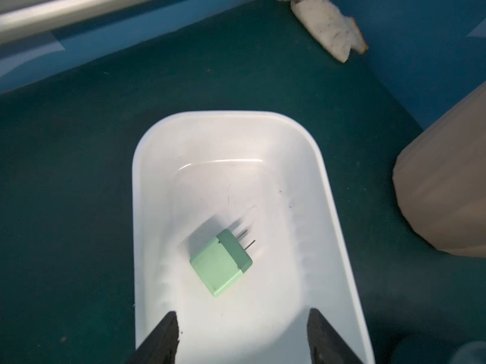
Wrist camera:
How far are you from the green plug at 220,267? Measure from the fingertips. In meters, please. 0.089 m.
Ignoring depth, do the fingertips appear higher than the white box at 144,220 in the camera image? No.
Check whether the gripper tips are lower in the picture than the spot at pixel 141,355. No.
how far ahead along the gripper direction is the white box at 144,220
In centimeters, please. 6.3 cm.
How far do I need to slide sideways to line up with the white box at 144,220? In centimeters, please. 7.3 cm left.
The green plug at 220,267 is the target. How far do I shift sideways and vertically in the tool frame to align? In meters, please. 0.020 m left, 0.049 m down.
